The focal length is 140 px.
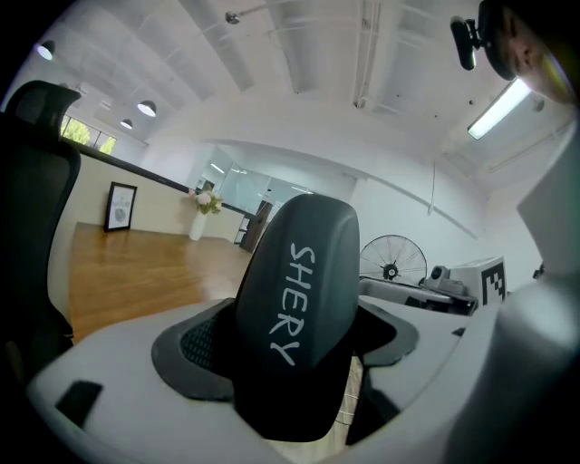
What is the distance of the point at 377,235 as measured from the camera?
161.8cm

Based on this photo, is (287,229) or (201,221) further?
(201,221)

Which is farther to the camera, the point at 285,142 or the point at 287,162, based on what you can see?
the point at 287,162

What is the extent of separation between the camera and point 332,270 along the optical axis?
79mm

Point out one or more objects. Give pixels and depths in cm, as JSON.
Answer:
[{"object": "standing fan", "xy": [392, 263], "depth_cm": 121.8}]

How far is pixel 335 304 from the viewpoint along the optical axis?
0.240 ft

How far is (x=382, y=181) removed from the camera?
1.612 metres

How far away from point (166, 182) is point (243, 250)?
0.695m

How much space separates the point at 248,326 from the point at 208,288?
44.2 cm

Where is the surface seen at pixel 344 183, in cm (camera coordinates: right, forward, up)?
(152.8, 360.9, 138.1)

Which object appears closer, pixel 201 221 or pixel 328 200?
pixel 328 200

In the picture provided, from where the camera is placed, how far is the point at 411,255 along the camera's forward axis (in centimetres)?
112.2

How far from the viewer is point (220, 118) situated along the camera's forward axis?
2.362 metres

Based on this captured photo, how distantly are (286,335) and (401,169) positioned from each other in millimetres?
2354

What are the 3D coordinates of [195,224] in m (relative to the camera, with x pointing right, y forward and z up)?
(-0.581, 0.735, 0.048)

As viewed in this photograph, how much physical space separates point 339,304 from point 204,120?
4272 mm

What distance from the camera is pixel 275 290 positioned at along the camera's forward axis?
77mm

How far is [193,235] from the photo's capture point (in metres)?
0.739
